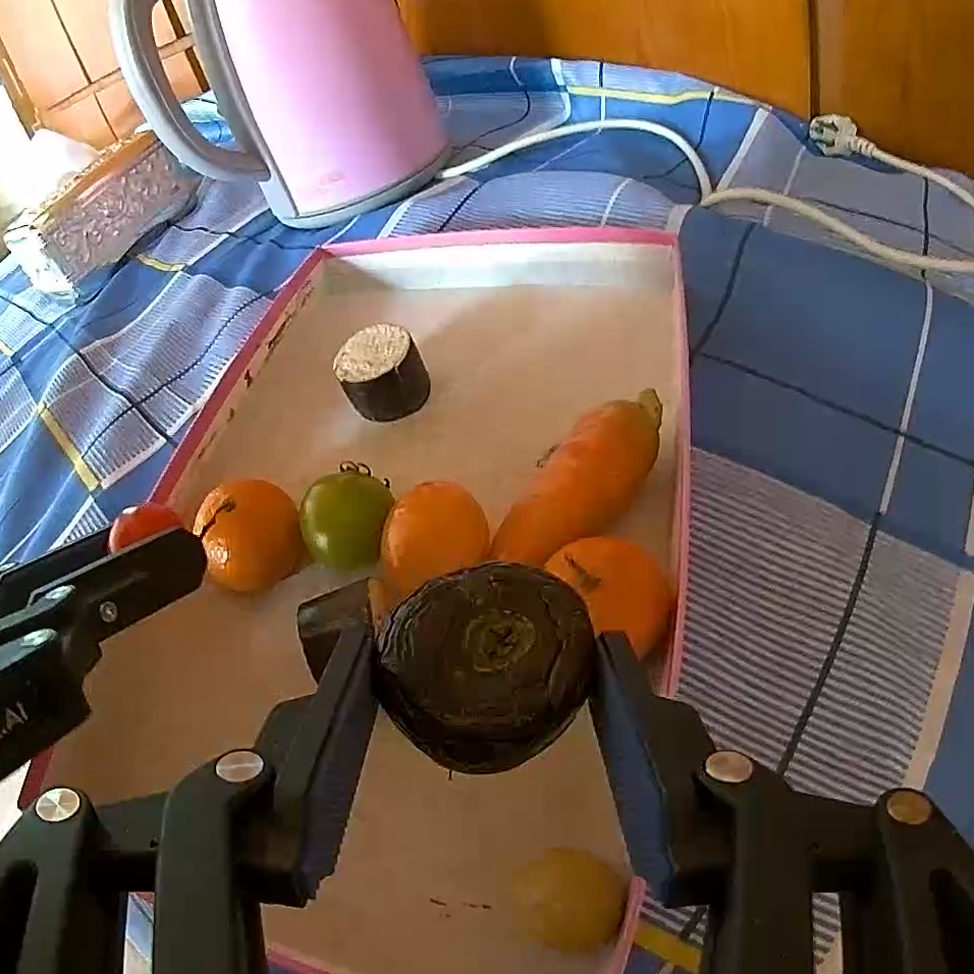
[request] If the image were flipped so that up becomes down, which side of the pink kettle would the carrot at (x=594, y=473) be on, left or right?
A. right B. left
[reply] A. right
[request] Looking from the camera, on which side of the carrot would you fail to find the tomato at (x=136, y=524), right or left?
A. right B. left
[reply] A. right
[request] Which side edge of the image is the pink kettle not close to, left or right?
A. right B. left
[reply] A. right
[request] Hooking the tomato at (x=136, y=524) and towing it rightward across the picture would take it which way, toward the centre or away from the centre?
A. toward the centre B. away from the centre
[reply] A. toward the centre
